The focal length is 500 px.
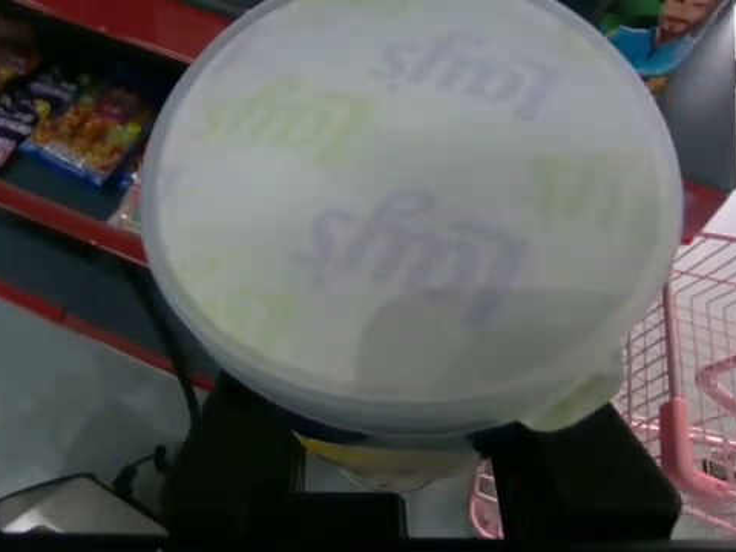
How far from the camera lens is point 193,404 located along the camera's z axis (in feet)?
3.465

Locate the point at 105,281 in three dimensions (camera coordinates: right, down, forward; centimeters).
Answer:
(-59.5, 1.3, 111.7)

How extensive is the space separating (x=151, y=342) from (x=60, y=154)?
44.9 cm

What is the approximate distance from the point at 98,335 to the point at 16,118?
1.553 feet

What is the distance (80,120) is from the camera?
0.801 meters

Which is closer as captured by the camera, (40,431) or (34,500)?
(34,500)

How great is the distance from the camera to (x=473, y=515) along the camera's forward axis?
0.973 metres

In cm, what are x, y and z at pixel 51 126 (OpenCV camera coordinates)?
(-51.0, -24.1, 79.0)

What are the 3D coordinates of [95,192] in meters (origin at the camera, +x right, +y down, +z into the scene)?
(-0.423, -0.130, 0.766)

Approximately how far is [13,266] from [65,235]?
0.128 meters

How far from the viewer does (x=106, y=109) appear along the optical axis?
81.5 centimetres

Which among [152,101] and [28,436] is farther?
[28,436]

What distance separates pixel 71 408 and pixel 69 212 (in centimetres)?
52.9

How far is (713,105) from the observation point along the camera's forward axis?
0.378 m

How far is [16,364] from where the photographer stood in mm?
1090

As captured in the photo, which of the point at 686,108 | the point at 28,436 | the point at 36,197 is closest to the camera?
the point at 686,108

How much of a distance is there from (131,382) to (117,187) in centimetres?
51.3

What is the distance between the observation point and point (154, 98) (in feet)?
2.760

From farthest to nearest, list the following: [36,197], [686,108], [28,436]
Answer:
[28,436] → [36,197] → [686,108]

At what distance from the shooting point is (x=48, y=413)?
1.052m

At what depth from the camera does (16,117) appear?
2.679ft

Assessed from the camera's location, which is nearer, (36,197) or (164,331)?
(36,197)

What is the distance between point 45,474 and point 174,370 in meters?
0.326
